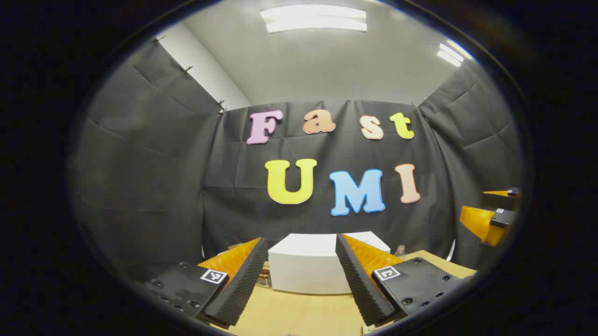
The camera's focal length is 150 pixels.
Give me the depth of the microwave oven at x=308, y=266.

41.6 cm

Depth comparison between the bottle at x=400, y=252 and point x=299, y=159: which is farther?

point x=299, y=159

Based on this photo, what's the distance between the microwave oven at x=308, y=266 and the bottle at x=400, y=252?

35.5 cm

I need to know which of point x=288, y=73 and point x=238, y=275 is farther from the camera.

point x=288, y=73

